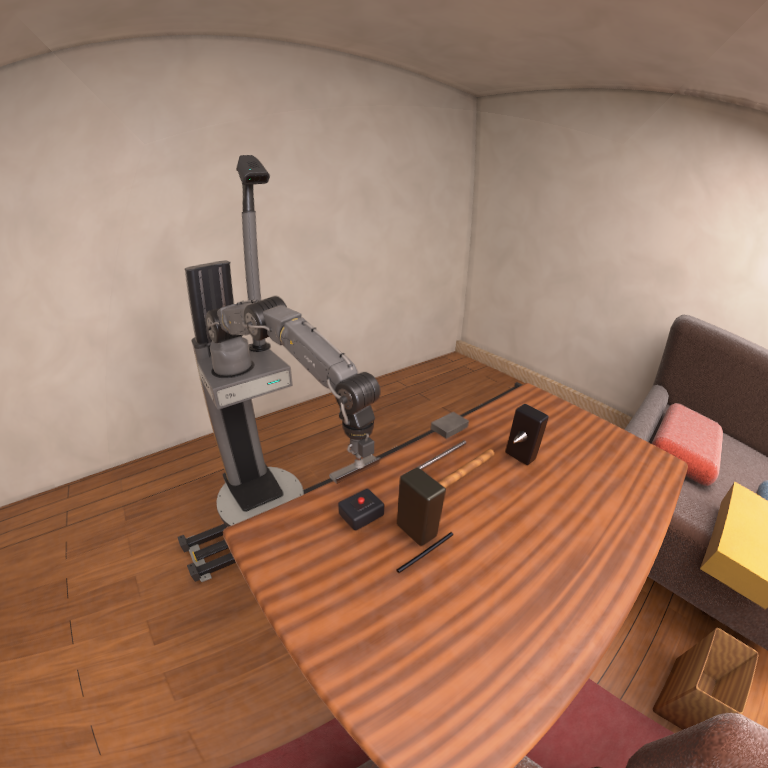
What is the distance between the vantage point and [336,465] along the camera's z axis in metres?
2.163

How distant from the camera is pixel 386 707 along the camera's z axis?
456 mm

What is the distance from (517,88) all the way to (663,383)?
2.687 m

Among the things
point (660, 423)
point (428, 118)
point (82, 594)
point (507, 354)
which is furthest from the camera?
point (507, 354)

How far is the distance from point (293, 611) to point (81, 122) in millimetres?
2453

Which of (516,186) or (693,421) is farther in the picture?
(516,186)

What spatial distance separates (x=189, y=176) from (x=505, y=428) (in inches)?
84.70

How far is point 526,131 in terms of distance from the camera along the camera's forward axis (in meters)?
2.393

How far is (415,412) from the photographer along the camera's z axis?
272.9cm

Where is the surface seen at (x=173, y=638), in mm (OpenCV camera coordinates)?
(-900, 1089, 1051)

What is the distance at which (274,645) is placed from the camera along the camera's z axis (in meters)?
1.120

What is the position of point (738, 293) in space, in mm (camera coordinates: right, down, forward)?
(2442, -624, 1508)

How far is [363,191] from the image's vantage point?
2.395m

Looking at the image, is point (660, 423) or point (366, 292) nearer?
point (660, 423)

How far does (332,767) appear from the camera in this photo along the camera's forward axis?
2.221 feet

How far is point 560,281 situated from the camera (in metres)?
2.697

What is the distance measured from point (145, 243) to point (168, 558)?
5.722 feet

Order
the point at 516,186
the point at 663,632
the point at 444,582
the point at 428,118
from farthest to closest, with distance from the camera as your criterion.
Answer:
the point at 516,186 → the point at 428,118 → the point at 663,632 → the point at 444,582

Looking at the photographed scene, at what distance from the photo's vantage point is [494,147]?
2.704 meters

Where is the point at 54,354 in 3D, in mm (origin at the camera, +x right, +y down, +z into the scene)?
(-1969, -176, 1466)

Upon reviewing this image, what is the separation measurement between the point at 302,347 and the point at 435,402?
7.223 feet

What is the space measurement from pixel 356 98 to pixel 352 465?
99.06 inches

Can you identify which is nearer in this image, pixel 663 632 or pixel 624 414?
pixel 663 632
